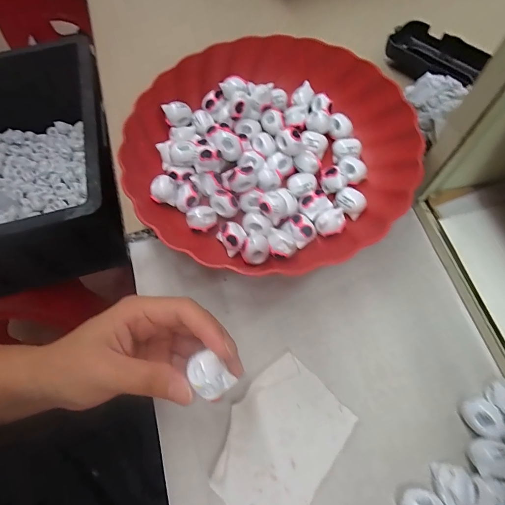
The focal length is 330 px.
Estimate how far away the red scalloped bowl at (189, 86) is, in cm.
29.1
